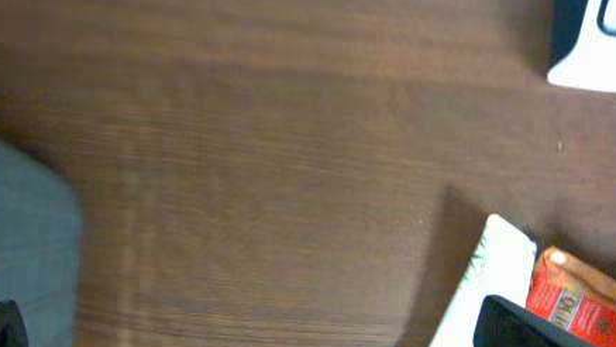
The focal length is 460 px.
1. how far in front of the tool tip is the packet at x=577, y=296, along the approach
23.5 cm
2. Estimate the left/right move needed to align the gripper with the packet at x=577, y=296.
Right by 28.3 cm
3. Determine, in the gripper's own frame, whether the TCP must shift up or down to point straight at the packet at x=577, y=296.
Down
